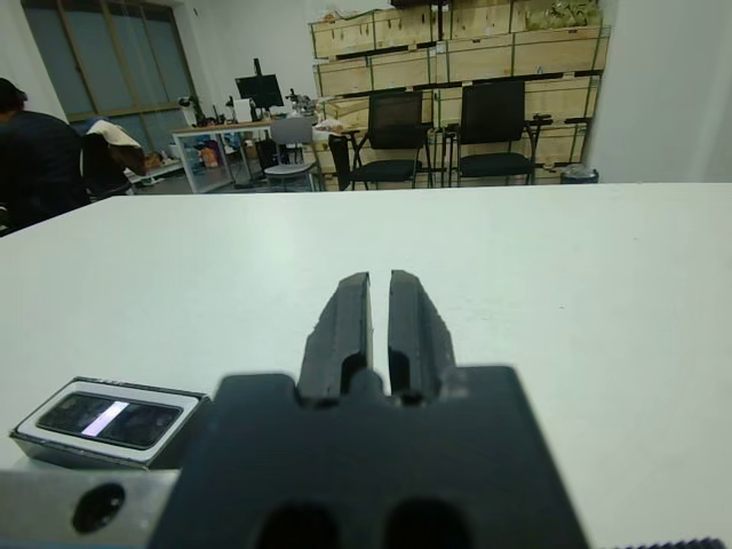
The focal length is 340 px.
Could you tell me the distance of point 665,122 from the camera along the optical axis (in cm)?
194.0

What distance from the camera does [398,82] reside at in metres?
2.631

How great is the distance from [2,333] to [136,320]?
14.3 centimetres

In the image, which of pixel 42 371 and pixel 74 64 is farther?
pixel 74 64

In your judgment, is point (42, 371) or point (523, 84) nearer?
point (42, 371)

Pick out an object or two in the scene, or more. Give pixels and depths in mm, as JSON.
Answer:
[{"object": "box", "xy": [109, 422], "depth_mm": 187}]

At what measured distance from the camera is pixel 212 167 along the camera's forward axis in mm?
4468

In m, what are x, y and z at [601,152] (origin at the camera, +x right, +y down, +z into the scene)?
(1.419, -0.896, 2.146)

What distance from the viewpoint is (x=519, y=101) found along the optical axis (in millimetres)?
2148

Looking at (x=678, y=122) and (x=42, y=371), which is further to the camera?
(x=678, y=122)

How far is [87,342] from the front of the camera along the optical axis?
296 millimetres

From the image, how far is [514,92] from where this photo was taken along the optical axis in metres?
2.136

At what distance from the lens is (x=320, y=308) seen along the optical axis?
0.309 meters

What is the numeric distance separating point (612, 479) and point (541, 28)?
288.0cm

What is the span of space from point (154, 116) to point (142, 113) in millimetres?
173

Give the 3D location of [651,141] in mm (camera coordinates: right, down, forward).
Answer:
(1640, -914, 2005)

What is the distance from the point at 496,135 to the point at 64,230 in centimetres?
229.6

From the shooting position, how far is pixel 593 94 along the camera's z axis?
2.126 m
